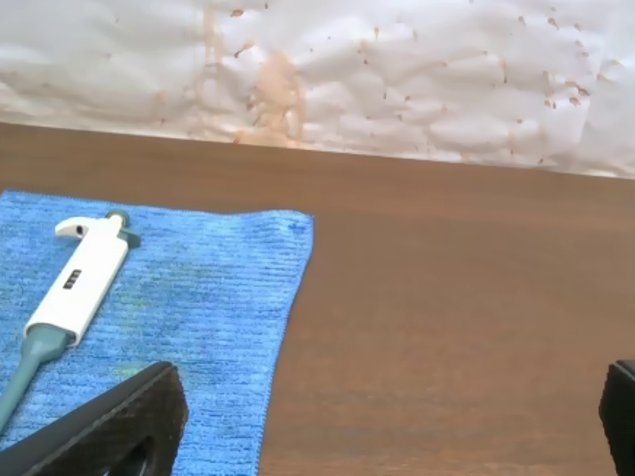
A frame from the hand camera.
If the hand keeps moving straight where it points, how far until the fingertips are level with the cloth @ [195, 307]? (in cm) around 19.8 centimeters
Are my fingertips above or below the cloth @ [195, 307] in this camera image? below
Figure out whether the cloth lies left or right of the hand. left
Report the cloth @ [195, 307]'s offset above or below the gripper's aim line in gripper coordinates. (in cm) down 13.9 centimeters
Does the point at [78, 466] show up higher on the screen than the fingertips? no
